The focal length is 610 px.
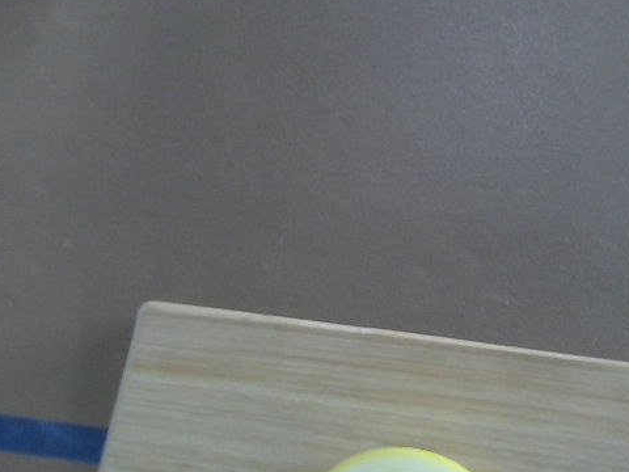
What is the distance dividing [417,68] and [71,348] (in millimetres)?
149

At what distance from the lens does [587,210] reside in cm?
19.3

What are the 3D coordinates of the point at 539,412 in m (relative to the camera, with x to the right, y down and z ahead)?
(0.060, 0.047, 0.159)

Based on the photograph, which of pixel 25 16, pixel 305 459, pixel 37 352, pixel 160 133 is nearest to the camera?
pixel 305 459

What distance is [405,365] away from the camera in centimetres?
16.6

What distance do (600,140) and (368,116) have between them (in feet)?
0.26

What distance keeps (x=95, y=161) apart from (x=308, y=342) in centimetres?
10.3

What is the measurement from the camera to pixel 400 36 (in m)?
0.22

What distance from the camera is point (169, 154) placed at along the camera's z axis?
21.3cm

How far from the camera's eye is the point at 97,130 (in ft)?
0.72

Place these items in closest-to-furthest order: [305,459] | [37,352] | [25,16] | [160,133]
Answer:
[305,459] < [37,352] < [160,133] < [25,16]

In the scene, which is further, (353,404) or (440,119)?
(440,119)

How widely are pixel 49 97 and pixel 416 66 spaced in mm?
132

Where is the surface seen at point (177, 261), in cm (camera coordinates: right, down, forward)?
(-4.4, 0.8, 20.0)

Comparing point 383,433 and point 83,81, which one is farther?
point 83,81

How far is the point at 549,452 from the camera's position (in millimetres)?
156

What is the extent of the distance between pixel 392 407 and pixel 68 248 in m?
0.12

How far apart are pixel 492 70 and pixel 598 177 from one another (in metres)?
0.05

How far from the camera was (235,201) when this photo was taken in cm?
20.6

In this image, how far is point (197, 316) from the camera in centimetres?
17.6

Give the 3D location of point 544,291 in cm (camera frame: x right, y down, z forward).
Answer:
(7.2, 1.7, 18.6)

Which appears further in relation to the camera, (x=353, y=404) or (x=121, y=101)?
(x=121, y=101)

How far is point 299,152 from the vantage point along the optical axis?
8.23 inches
